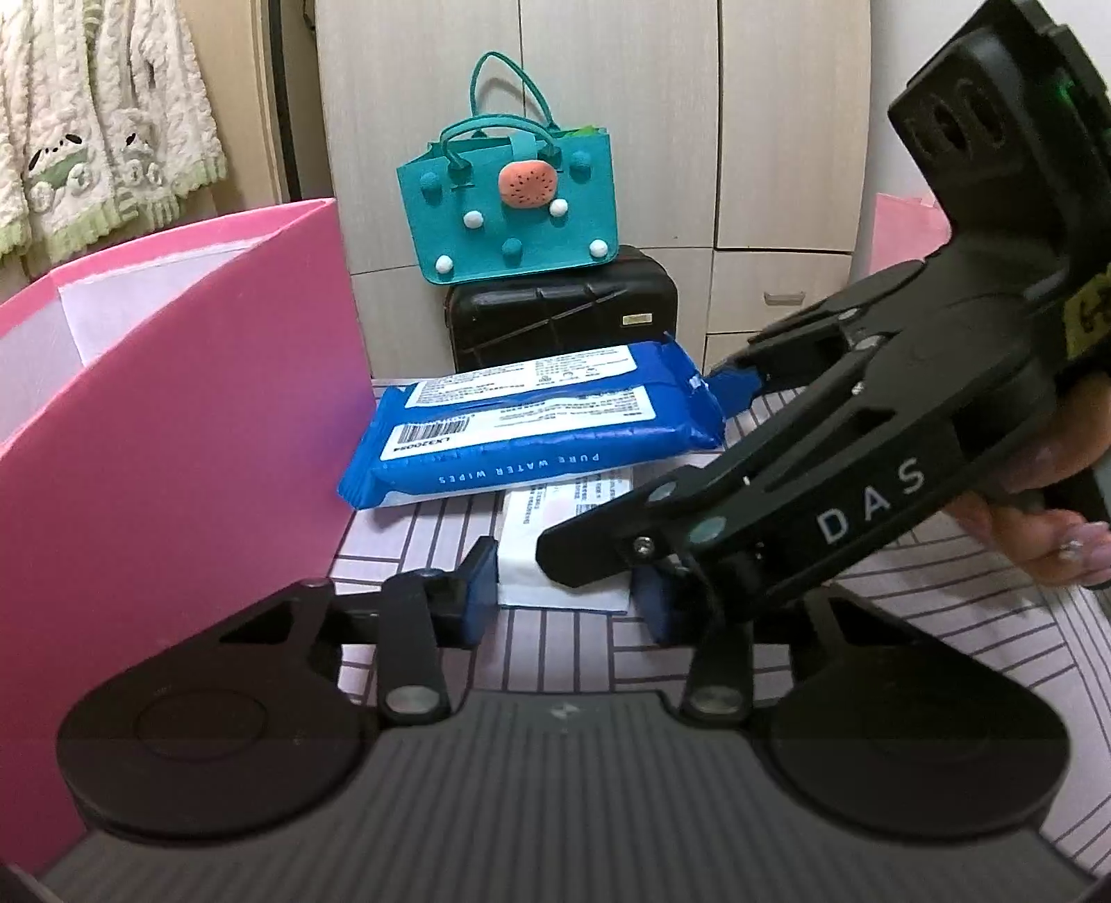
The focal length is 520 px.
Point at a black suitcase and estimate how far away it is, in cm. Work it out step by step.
Location: (519, 318)
Endpoints: (447, 324), (676, 287)
Span in pixels = √((676 - 447)² + (324 - 287)²) = 232 px
True span ≈ 34.2 cm
Distance from the camera = focal length · true span / span in pixels = 520 · 34.2 / 232 = 76.7 cm
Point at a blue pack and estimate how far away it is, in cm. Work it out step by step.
Location: (588, 412)
Endpoints: (354, 455), (709, 389)
Span in pixels = √((709 - 354)² + (455 - 389)²) = 361 px
True span ≈ 12.1 cm
Distance from the camera = focal length · true span / span in pixels = 520 · 12.1 / 361 = 17.4 cm
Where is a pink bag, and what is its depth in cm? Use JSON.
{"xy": [912, 227], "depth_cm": 65.1}
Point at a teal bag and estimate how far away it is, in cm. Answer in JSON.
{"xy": [526, 202], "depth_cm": 64.1}
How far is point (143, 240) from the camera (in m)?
0.161
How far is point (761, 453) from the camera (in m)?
0.097
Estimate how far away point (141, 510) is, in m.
0.075
